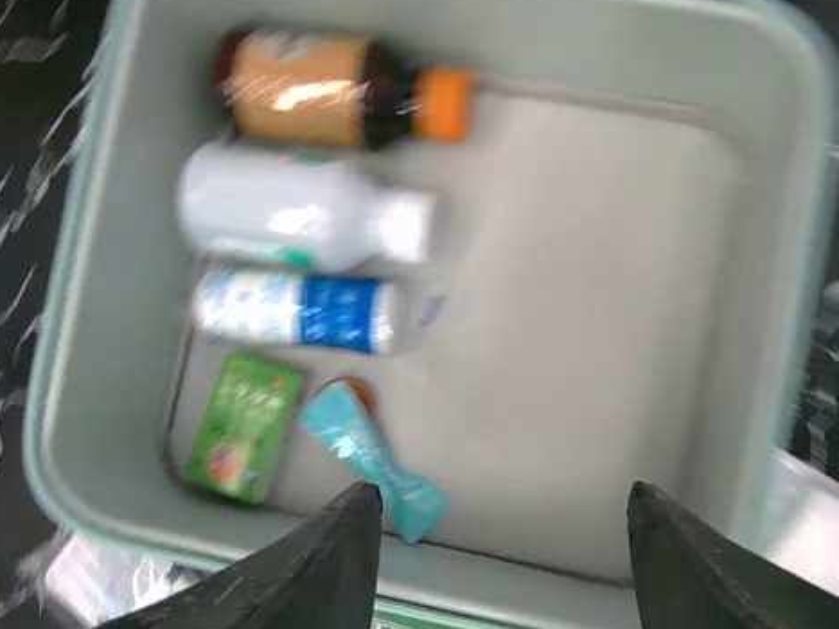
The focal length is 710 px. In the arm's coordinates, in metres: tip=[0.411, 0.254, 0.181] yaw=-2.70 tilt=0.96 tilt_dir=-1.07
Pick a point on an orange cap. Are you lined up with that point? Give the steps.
Orange cap: pixel (442, 88)
Where the gripper would land if it went straight down: (546, 486)
Offset right in the image ≈ -0.038 m
Offset up in the image ≈ 0.159 m
Image right, in the arm's axes = (cos(yaw), sin(yaw)) = (cos(-2.70), sin(-2.70)) = (-0.904, -0.427)
Image up, in the arm's axes = (-sin(yaw), cos(yaw)) = (0.427, -0.904)
Move = offset right × image right + offset up × image up = -0.038 × (-0.904, -0.427) + 0.159 × (0.427, -0.904) = (0.102, -0.128) m
Target = tip + move = (0.411, 0.254) + (0.102, -0.128) = (0.513, 0.126) m
Length of the move = √(0.102² + (-0.128)²) = 0.164 m
Lined up (within 0.02 m)? 0.164 ≥ 0.02, so no
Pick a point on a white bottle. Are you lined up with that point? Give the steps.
White bottle: pixel (254, 205)
Where the gripper would land if it went straight down: (546, 486)
Offset right in the image ≈ -0.113 m
Offset up in the image ≈ 0.113 m
Image right, in the arm's axes = (cos(yaw), sin(yaw)) = (cos(-2.70), sin(-2.70)) = (-0.904, -0.427)
Image up, in the arm's axes = (-sin(yaw), cos(yaw)) = (0.427, -0.904)
Move = offset right × image right + offset up × image up = -0.113 × (-0.904, -0.427) + 0.113 × (0.427, -0.904) = (0.150, -0.054) m
Target = tip + move = (0.411, 0.254) + (0.150, -0.054) = (0.561, 0.200) m
Length of the move = √(0.150² + (-0.054)²) = 0.159 m
Lined up (within 0.02 m)? 0.159 ≥ 0.02, so no
